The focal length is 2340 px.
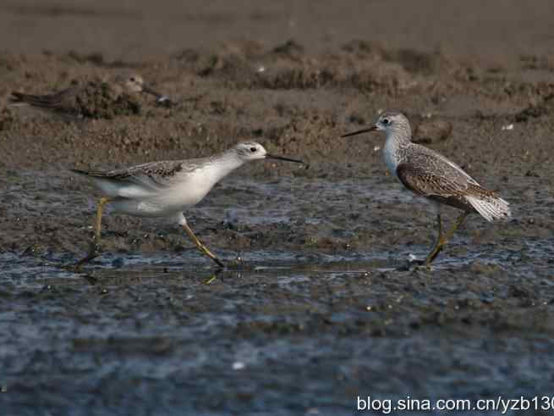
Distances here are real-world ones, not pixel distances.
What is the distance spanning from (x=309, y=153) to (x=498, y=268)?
7451 mm

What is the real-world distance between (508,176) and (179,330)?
353 inches

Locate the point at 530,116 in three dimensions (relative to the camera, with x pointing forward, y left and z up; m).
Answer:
(26.15, -2.84, 1.02)

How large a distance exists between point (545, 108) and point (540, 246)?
7751 mm

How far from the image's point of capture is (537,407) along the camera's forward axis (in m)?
12.6

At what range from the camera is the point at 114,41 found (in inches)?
1448

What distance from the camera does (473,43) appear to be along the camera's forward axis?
3613cm

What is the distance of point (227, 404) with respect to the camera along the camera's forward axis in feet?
40.8

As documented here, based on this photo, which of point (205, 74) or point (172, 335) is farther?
point (205, 74)

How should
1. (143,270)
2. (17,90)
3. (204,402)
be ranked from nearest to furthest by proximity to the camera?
(204,402) < (143,270) < (17,90)

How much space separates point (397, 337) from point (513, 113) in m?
13.0

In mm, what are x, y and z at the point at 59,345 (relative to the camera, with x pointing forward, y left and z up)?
(13825, 1287, -811)

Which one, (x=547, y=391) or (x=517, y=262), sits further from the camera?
(x=517, y=262)

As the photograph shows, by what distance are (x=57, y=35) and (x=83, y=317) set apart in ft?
76.4

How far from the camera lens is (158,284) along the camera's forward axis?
16154mm

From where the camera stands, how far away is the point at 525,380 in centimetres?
1308

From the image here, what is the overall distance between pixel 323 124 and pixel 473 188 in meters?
7.14

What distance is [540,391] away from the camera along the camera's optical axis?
42.2ft

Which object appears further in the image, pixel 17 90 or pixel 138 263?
pixel 17 90

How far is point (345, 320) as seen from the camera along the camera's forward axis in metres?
14.7

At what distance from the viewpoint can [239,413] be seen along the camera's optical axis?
40.3 ft

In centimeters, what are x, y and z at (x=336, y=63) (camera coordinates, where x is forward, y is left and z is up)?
(3024, -77, 186)

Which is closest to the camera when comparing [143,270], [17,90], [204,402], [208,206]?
[204,402]
